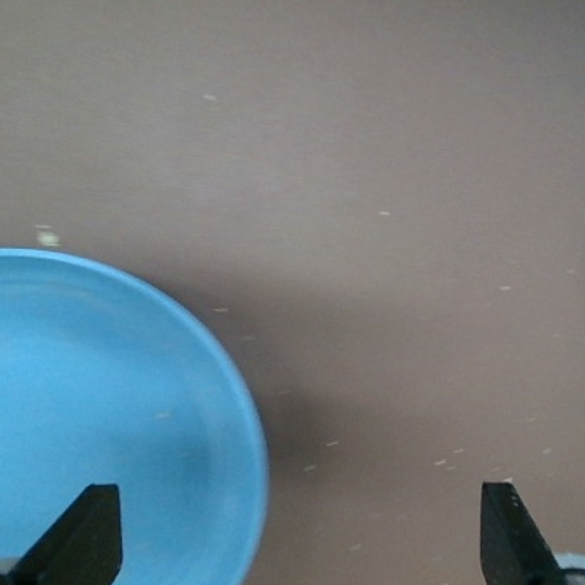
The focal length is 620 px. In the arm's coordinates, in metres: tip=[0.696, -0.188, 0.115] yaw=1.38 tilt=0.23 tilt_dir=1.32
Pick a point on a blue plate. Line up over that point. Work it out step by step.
Blue plate: at (5, 403)
Spot straight below the gripper: (257, 370)
Offset right in the picture ≈ -0.107 m
Offset up in the picture ≈ -0.003 m
Picture right, in the arm's axes = (cos(yaw), sin(yaw)) = (cos(1.38), sin(1.38)) = (0.190, 0.982)
Picture up, in the arm's axes = (-sin(yaw), cos(yaw)) = (-0.982, 0.190)
Move = offset right × picture right + offset up × picture up = -0.107 × (0.190, 0.982) + (-0.003) × (-0.982, 0.190) = (-0.017, -0.106) m
New position = tip + move = (0.696, -0.188) + (-0.017, -0.106) = (0.679, -0.294) m
Length of the move = √((-0.017)² + (-0.106)²) = 0.107 m
Lined up to begin with (within 0.02 m)? 0.107 ≥ 0.02, so no
